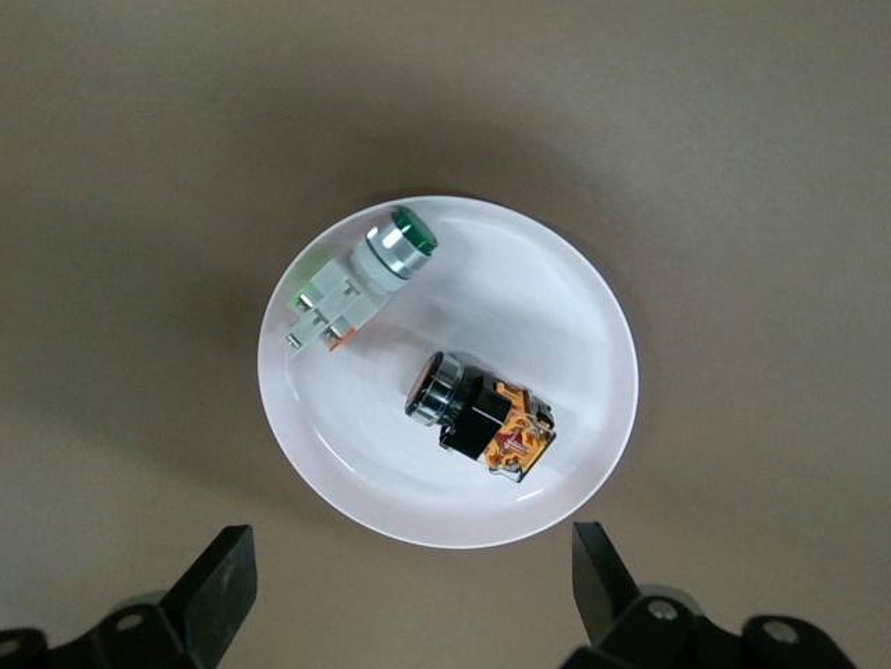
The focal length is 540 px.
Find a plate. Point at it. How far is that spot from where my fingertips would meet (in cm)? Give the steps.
Where the fingertips would meet: pixel (413, 533), depth ≈ 16.4 cm
Plate: pixel (506, 293), depth ≈ 25.6 cm
Forward = object depth - fingertip depth = 25.6 - 16.4 = 9.2 cm
Right of the fingertips ≈ 3.8 cm
Down from the fingertips ≈ -8.0 cm
Total distance = √(forward² + right² + down²) = √(9.2² + 3.8² + (-8.0)²) = 12.8 cm
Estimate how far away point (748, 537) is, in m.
0.284
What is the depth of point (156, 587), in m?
0.354
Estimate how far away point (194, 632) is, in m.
0.113
